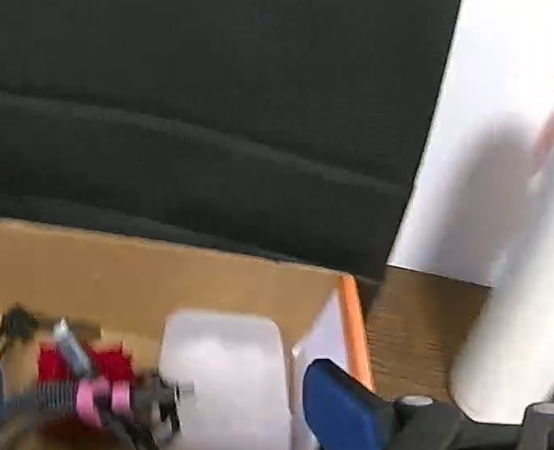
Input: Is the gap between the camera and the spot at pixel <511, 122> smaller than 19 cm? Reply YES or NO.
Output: NO
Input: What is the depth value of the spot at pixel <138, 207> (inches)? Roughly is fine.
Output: 13 in
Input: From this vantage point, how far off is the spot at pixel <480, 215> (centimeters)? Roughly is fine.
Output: 44 cm
